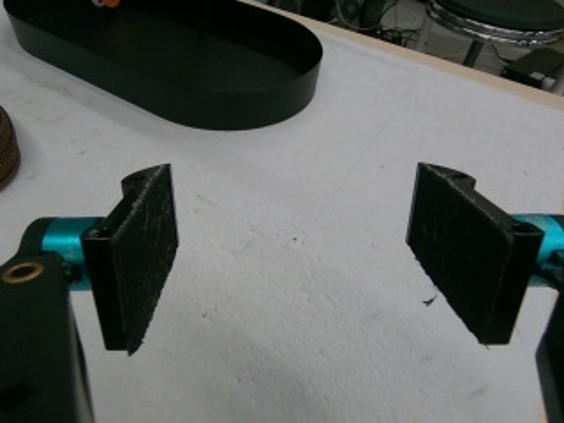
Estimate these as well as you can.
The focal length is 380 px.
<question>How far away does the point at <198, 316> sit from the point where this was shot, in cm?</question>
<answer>16.9 cm</answer>
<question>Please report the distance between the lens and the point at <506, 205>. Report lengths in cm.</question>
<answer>24.2 cm</answer>
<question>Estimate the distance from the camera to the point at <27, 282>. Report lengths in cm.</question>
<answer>6.3 cm</answer>
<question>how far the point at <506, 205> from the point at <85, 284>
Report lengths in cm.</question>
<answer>24.4 cm</answer>
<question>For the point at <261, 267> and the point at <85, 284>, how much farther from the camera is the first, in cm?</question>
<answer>11.2 cm</answer>
